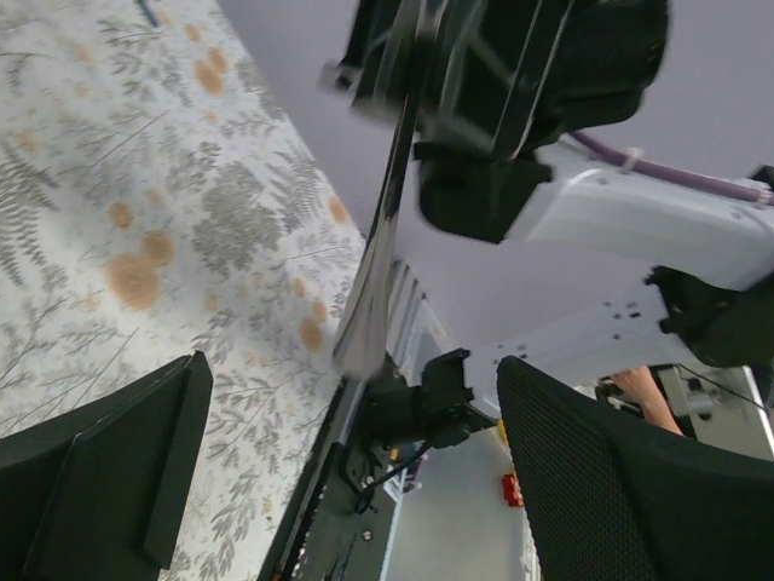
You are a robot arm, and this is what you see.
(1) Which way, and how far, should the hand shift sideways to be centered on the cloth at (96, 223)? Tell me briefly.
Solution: Something like 195 mm left.
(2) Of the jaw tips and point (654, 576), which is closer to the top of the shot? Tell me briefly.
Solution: The jaw tips are nearer the top of the shot than point (654, 576).
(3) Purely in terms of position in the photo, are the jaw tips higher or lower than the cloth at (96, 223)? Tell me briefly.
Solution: In the photo, the jaw tips appear lower than the cloth at (96, 223).
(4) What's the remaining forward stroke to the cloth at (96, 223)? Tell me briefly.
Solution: 212 mm in the pointing direction.
